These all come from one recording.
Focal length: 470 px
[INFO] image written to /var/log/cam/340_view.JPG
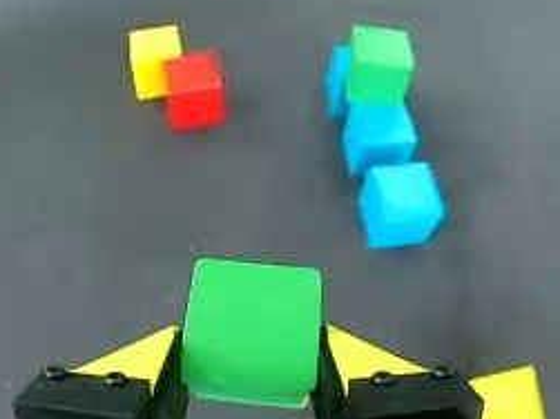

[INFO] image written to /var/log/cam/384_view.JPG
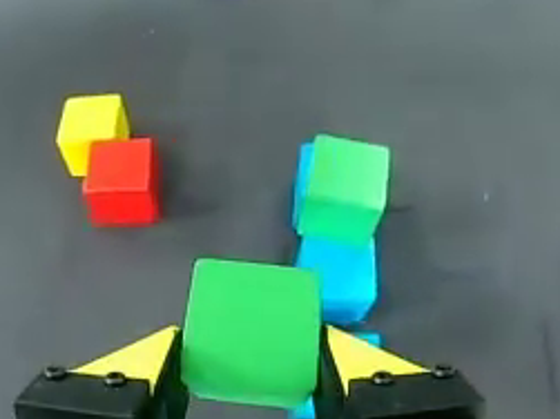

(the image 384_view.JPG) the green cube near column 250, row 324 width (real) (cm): 2.8
